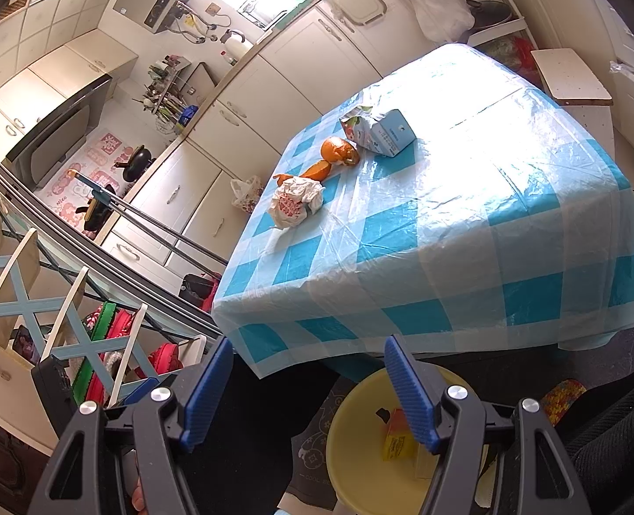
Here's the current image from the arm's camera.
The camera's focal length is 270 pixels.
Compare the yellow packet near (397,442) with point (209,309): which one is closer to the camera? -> the yellow packet near (397,442)
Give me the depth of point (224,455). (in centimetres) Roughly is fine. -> 24 cm
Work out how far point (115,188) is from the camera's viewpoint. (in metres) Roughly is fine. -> 1.48 m
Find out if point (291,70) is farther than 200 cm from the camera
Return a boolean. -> false
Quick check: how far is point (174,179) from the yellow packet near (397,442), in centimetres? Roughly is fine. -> 156 cm
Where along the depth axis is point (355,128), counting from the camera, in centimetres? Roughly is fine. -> 33 cm
